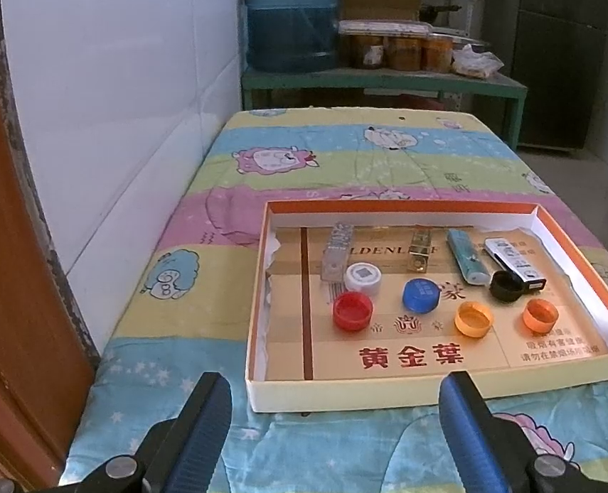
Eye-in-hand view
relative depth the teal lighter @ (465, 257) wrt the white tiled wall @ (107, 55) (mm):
64
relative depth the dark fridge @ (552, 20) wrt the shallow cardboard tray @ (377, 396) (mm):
1463
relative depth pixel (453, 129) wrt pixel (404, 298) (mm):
403
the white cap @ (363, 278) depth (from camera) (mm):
352
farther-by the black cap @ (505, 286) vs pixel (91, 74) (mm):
59
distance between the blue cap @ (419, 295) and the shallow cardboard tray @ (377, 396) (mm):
106
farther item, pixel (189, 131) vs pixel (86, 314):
pixel (189, 131)
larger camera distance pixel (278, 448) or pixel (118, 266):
pixel (118, 266)
